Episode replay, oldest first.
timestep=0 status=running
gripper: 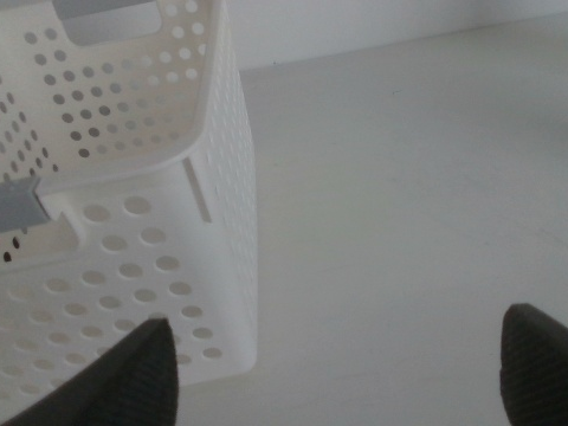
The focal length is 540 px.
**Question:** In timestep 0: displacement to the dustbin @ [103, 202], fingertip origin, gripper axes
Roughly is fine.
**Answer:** 0.08 meters to the left, 0.01 meters up, 0.08 meters forward

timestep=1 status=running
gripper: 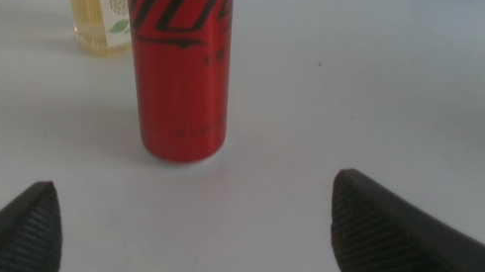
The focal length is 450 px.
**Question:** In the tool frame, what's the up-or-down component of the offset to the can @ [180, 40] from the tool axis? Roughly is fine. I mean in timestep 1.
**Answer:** 0.02 meters up

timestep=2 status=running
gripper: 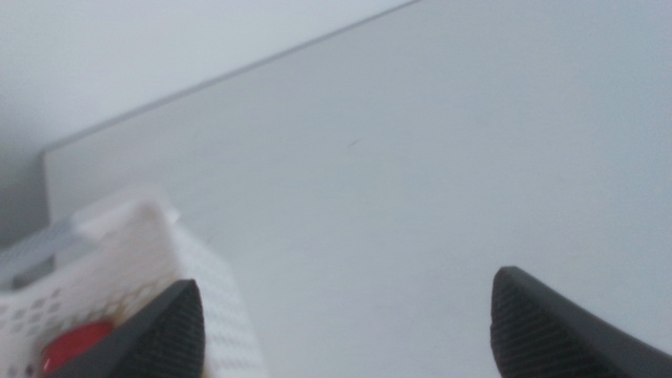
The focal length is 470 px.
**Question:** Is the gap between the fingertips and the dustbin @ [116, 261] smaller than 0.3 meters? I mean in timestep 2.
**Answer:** yep

